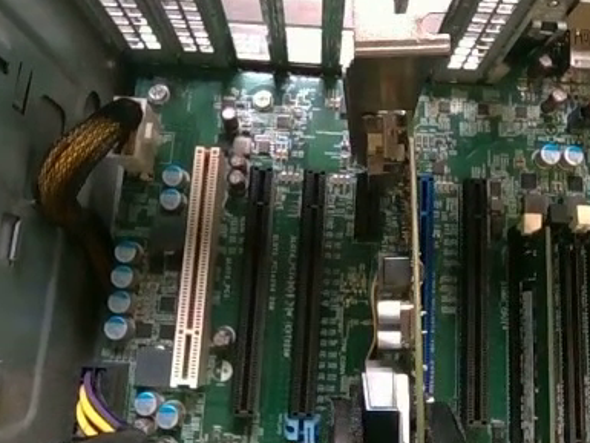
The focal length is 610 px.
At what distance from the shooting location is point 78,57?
0.687 ft

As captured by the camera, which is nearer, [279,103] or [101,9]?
[101,9]

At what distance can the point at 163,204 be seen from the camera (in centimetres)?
22.9

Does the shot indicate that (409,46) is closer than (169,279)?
Yes

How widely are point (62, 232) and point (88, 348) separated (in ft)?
0.153

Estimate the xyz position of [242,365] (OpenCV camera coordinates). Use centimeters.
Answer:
(-1.8, 5.1, 21.9)

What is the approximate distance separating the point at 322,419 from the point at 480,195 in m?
0.100

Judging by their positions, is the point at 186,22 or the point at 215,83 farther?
the point at 215,83

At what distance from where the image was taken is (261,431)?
0.720ft

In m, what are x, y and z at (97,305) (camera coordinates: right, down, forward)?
(-0.072, 0.031, 0.229)

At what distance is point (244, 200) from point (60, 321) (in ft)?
0.250

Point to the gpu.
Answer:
(391, 305)

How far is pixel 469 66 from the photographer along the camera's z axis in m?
0.225

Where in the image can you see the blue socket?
(428,276)

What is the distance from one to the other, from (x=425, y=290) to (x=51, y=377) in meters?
0.132

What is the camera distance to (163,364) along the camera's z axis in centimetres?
22.2

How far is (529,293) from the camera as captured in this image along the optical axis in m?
0.206

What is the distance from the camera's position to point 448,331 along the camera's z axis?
22.2cm

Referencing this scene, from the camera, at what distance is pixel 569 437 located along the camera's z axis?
21.2cm
